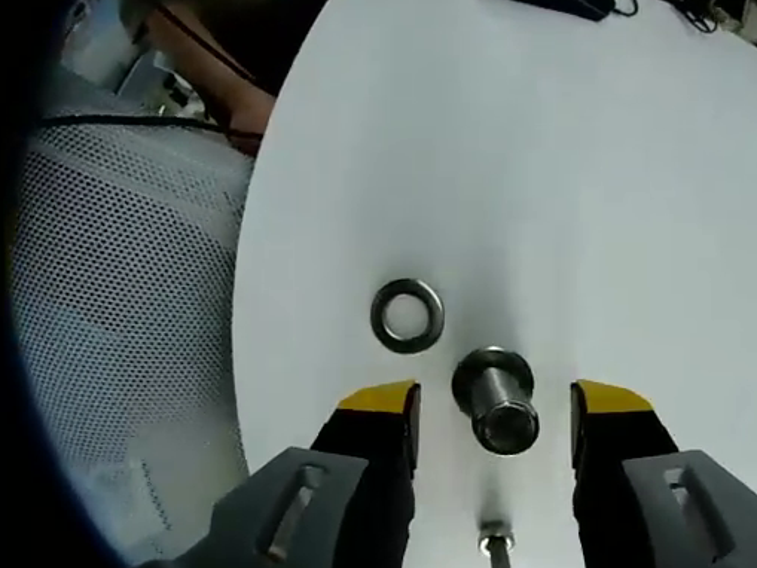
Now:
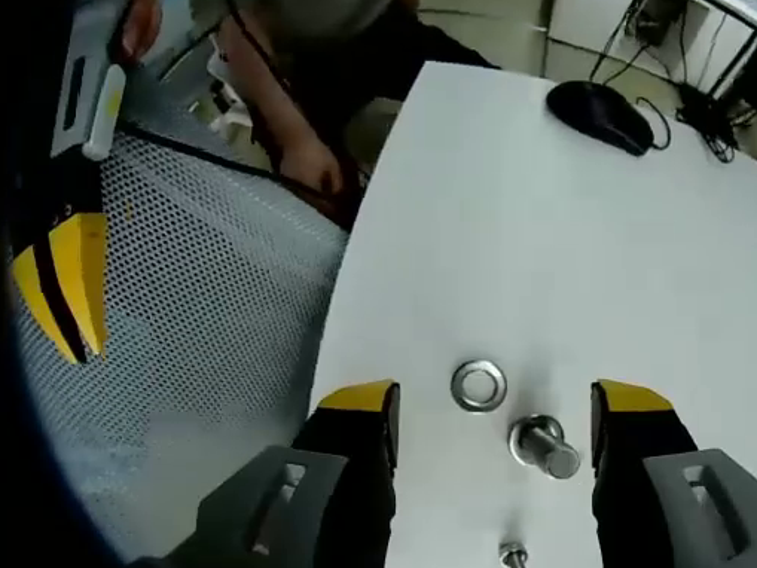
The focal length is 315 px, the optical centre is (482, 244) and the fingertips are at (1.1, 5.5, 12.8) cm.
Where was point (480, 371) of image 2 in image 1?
[407, 294]
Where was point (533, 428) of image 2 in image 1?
[484, 374]
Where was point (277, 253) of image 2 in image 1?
[186, 199]
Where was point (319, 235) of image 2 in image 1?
[221, 169]
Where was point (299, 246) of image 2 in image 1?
[206, 184]
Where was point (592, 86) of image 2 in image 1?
out of view
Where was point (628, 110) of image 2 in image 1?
out of view
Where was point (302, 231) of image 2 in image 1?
[209, 169]
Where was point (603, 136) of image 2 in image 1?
[552, 3]
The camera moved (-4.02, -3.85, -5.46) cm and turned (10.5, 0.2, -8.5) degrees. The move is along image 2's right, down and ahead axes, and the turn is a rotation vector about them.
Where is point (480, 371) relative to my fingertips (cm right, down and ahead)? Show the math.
Same point in image 1: (407, 294)
Lens distortion: small
With the camera's turn undone = (407, 294) rotated by (-10.5, -0.2, 8.5) degrees = (391, 343)
Parallax in x = 391 - 480 = -89 px
Pixels from centre = 391 - 482 = -91 px
Depth = (focal length * move right - pixels from centre * move ahead) / parallax = (315 * (-4.02) - (-91) * (-5.46)) / (-89) = (-1266.3 - 496.86) / (-89) = -1763.16 / (-89) = 19.8 cm
Right of the camera ≈ -0.1 cm
Down from the camera ≈ 8.5 cm
From the fingertips = (right, down, depth) - fingertips = (-0.1, 8.5, 19.8) - (1.1, 5.5, 12.8) = (-1.2, 3.0, 7.0) cm
Between the fingers? no
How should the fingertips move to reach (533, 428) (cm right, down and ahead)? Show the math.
Same point in image 1: (484, 374)
Lens distortion: too large to triangulate
Depth ≈ 17.3 cm
Right of the camera ≈ 3.2 cm
Down from the camera ≈ 11.7 cm
From the fingertips = (right, down, depth) - fingertips = (3.2, 11.7, 17.3) - (1.1, 5.5, 12.8) = (2.1, 6.2, 4.5) cm
Between the fingers? no
